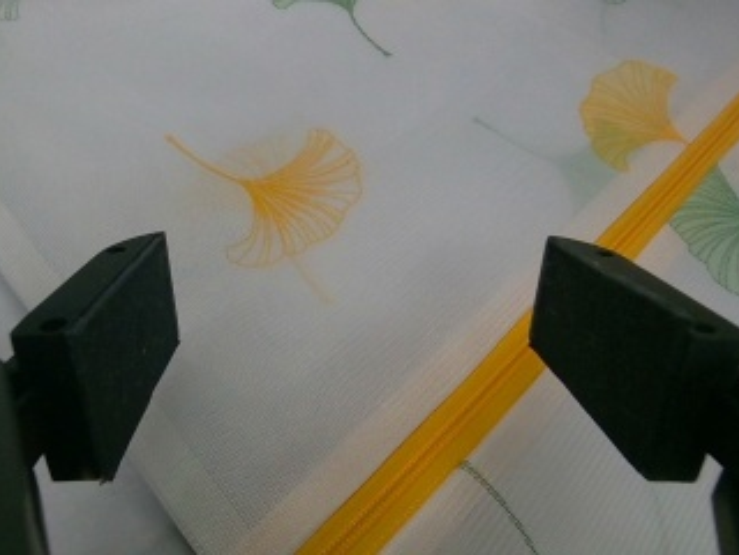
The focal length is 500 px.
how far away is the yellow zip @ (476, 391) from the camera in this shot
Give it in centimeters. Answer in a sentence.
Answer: The estimated depth of the yellow zip @ (476, 391) from the camera is 12.7 cm.
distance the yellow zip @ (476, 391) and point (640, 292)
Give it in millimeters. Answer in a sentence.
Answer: The yellow zip @ (476, 391) and point (640, 292) are 55 mm apart.
